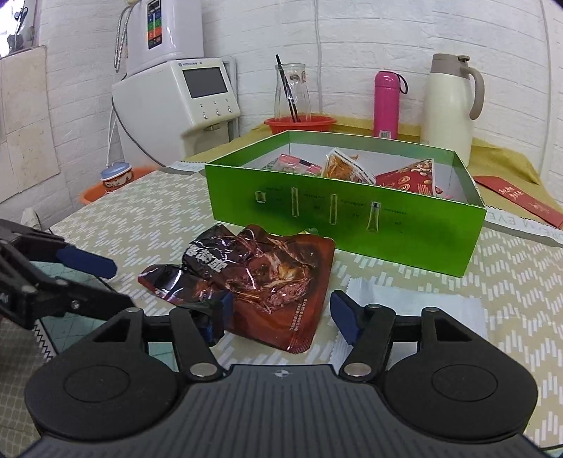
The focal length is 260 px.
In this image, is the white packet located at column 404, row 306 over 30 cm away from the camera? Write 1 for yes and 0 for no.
0
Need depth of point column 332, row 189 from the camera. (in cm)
21.6 cm
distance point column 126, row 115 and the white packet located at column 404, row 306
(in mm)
1004 mm
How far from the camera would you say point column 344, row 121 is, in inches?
26.5 in
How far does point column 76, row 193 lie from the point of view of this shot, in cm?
80.0 cm
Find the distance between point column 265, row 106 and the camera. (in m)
0.777 m
